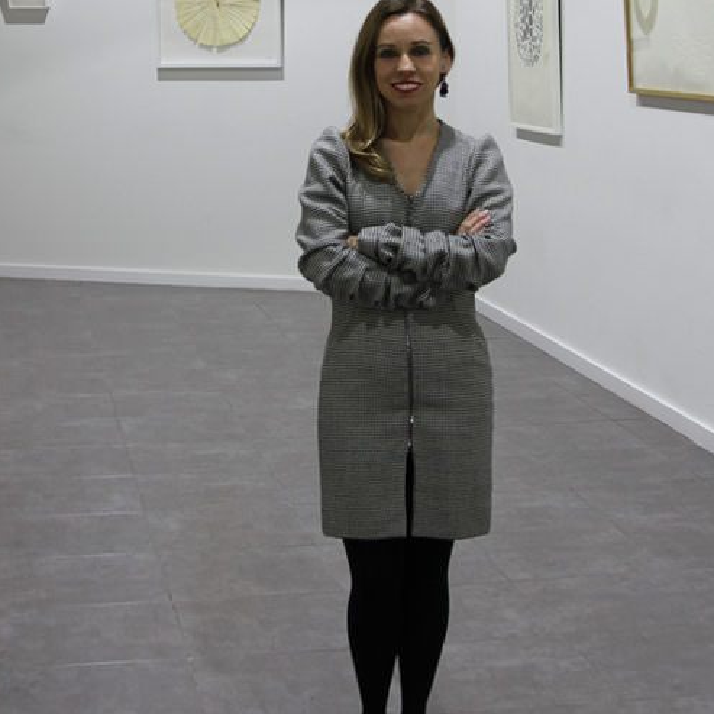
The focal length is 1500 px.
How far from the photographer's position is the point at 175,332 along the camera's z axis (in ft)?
26.6

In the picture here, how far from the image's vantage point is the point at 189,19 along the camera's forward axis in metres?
9.40

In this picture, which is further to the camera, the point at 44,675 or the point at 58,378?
the point at 58,378

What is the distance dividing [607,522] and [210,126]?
5.36 meters

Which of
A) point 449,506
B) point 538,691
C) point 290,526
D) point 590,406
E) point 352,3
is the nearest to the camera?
point 449,506

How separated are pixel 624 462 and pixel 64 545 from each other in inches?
83.6

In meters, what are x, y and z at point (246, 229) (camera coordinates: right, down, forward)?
(-0.71, -0.82, 9.65)

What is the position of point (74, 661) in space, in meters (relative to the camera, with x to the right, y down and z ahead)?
(-0.72, 0.77, 3.79)

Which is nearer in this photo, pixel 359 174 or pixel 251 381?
pixel 359 174

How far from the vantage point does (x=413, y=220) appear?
2975mm

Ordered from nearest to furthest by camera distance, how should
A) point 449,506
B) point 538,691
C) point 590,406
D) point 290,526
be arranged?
point 449,506
point 538,691
point 290,526
point 590,406

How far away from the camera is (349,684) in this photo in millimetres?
3670

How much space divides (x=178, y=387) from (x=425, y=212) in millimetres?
3983

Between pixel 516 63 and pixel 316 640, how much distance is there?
452 cm

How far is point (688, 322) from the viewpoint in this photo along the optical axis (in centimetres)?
592

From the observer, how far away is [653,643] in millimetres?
3918

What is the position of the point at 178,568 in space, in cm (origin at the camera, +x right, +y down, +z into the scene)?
(-53, 63, 448)

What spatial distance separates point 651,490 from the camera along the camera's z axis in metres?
5.26

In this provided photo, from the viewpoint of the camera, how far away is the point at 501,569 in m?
4.48

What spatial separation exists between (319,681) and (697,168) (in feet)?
9.56

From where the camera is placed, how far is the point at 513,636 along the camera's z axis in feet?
13.1

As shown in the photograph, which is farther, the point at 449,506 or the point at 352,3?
the point at 352,3

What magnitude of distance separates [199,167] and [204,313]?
1356 mm
